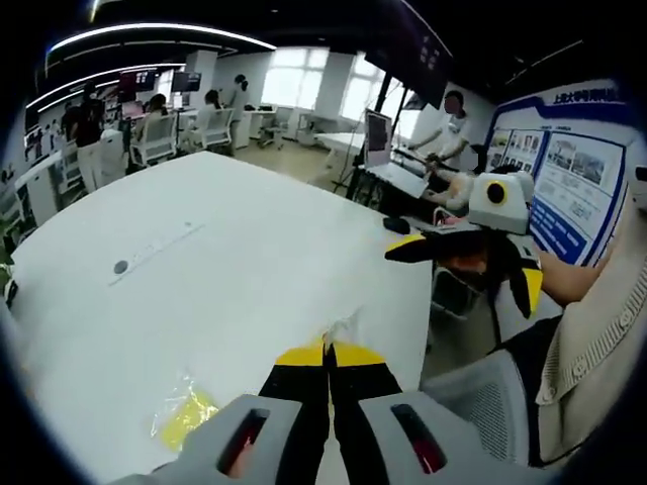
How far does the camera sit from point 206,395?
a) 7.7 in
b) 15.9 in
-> a
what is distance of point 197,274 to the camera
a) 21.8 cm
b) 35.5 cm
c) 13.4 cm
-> b
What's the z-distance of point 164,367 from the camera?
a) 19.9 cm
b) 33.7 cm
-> a
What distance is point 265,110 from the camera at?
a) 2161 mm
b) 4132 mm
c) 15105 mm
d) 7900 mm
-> b
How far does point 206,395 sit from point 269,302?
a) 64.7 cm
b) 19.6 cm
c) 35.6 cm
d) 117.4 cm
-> b
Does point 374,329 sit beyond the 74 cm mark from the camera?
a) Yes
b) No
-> b
